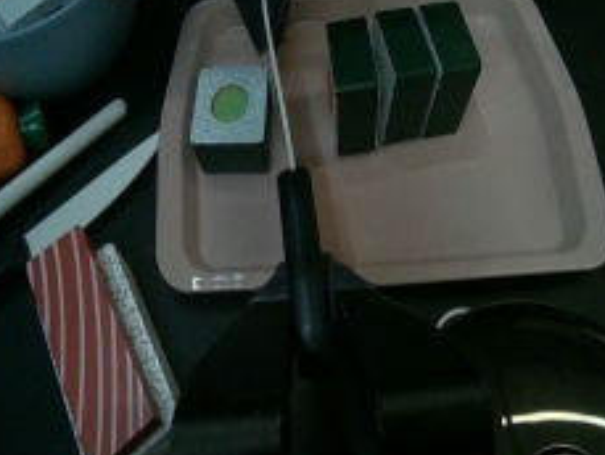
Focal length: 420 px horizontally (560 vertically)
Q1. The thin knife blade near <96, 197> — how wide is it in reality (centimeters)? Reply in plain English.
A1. The thin knife blade near <96, 197> measures 1.5 centimeters across.

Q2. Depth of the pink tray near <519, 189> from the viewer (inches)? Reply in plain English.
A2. Seen from the camera, the pink tray near <519, 189> lies at a depth of 8.6 inches.

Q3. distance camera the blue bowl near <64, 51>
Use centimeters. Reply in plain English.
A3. Relative to the camera, the blue bowl near <64, 51> sits at a depth of 21.7 centimeters.

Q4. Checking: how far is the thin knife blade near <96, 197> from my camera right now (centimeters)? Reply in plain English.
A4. Measured from the camera, the thin knife blade near <96, 197> is 22.0 centimeters away.

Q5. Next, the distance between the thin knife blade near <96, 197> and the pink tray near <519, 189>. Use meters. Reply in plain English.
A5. The thin knife blade near <96, 197> and the pink tray near <519, 189> sit about 0.225 meters from each other.

